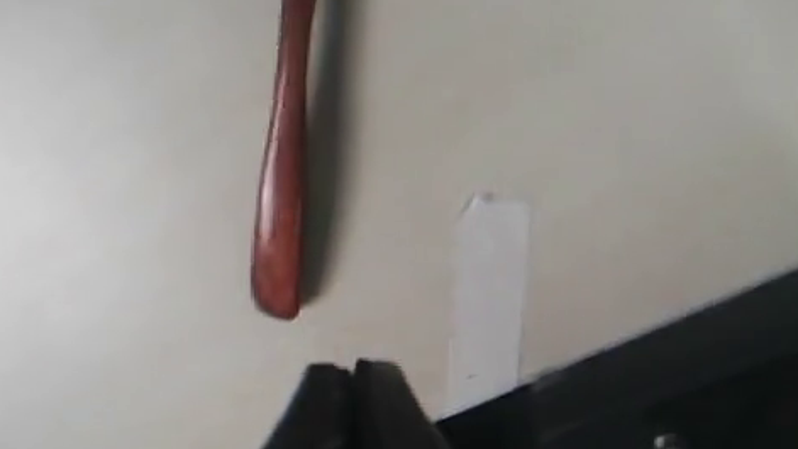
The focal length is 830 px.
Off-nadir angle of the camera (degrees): 26°
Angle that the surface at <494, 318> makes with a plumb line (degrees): 89°
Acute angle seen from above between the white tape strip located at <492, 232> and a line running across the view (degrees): 88°
